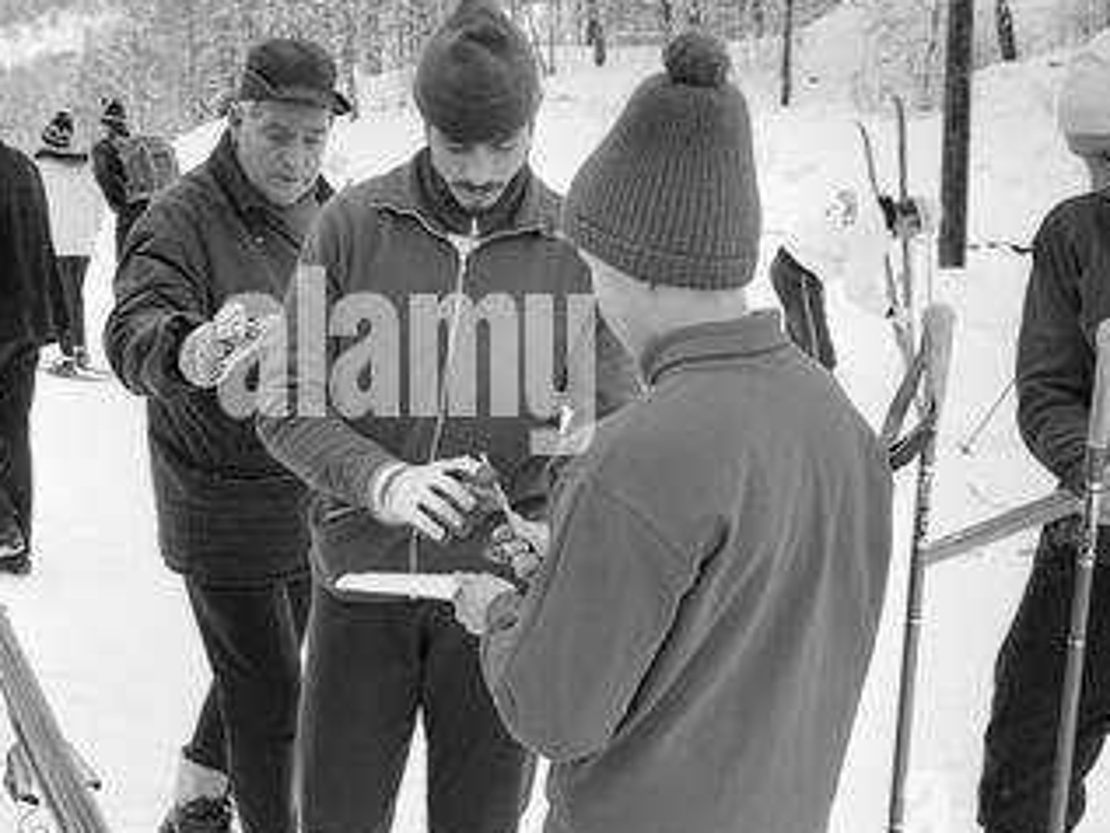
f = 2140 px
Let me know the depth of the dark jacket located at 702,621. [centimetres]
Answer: 283.0 centimetres
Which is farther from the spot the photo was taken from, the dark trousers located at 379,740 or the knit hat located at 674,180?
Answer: The dark trousers
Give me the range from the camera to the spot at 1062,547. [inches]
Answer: 162.1 inches
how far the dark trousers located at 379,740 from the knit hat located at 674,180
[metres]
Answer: 1.387 metres
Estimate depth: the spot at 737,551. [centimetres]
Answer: 279.6 centimetres
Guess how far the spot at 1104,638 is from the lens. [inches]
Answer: 161.4 inches
